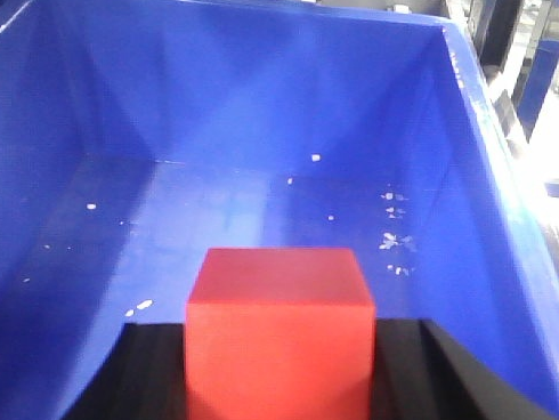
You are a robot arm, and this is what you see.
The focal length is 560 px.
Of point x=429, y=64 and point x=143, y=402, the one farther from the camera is point x=429, y=64.
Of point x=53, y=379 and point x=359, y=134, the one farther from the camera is point x=359, y=134.
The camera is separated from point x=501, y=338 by 10.9 in.
